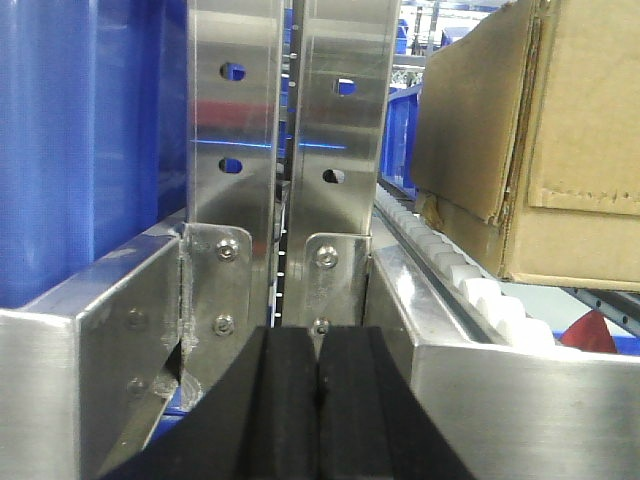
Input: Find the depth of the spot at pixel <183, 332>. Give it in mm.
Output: ~281 millimetres
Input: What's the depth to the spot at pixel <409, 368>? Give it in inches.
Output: ~5.3 inches
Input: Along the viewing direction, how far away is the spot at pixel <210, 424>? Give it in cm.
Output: ~7.1 centimetres
